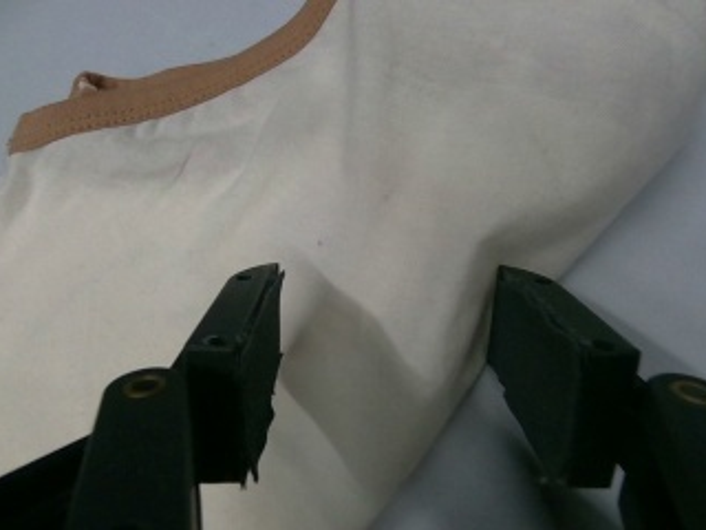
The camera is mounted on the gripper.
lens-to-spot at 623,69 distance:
100 millimetres.
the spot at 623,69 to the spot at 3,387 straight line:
170 millimetres.
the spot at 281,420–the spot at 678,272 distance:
94 millimetres.
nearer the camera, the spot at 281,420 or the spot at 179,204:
The spot at 281,420.
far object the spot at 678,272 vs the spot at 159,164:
The spot at 159,164.
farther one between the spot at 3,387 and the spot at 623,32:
The spot at 3,387.
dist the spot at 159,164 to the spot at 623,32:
120 millimetres.
